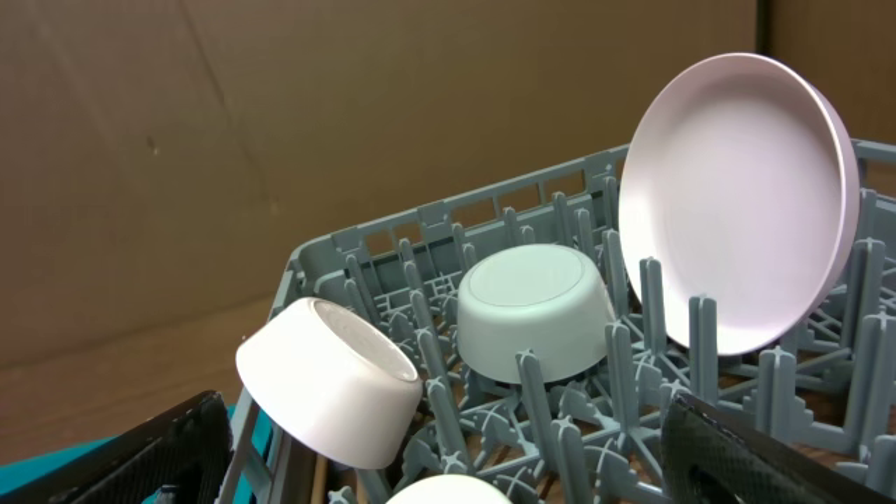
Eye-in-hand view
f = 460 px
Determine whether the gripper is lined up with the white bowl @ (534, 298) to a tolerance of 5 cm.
No.
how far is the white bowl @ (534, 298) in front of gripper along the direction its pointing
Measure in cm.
17.6
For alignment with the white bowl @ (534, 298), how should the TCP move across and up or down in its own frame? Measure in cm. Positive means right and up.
(5.5, -7.5)
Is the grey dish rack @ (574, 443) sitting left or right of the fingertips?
right
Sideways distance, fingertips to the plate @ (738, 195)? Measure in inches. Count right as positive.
7.4
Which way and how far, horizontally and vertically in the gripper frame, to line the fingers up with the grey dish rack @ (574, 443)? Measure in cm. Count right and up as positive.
(5.8, -9.2)
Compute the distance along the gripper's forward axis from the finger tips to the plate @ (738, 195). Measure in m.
0.208
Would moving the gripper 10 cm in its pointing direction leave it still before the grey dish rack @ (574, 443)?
No.
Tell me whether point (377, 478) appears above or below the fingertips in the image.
Below.
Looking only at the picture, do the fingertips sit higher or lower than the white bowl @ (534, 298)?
Lower.
